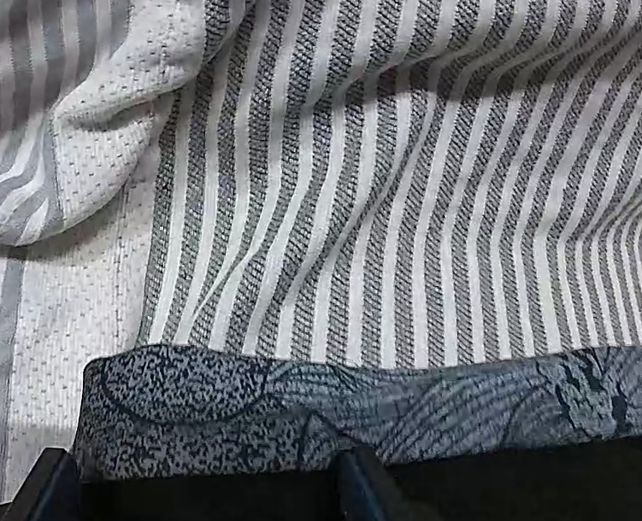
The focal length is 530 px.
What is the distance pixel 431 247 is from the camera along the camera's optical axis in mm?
214

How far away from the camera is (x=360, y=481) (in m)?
0.09

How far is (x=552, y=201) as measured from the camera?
23.0cm

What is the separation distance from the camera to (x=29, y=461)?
0.476 feet

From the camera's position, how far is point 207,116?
0.19 m

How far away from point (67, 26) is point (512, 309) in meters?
0.20

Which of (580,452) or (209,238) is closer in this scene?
(580,452)

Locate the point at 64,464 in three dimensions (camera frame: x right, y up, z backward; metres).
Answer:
(-0.050, -0.041, -0.090)

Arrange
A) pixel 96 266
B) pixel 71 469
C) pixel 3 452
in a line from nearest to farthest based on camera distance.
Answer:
1. pixel 71 469
2. pixel 3 452
3. pixel 96 266

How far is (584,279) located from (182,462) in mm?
207

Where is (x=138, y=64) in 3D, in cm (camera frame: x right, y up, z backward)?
(-5.8, 6.7, -16.0)

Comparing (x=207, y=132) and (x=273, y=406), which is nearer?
(x=273, y=406)

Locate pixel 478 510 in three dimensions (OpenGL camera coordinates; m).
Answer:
(0.038, -0.054, -0.106)

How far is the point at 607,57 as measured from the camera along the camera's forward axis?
19.0 centimetres

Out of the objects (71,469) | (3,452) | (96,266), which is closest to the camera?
(71,469)

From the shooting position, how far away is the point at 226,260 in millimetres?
193

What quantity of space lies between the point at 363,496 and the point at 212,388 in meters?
0.05

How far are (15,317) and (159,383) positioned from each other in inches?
3.36

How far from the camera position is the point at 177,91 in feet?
0.60

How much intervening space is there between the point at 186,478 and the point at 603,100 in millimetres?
225

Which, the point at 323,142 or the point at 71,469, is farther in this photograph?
the point at 323,142

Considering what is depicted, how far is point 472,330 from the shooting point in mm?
203

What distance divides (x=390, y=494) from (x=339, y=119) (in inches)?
5.68
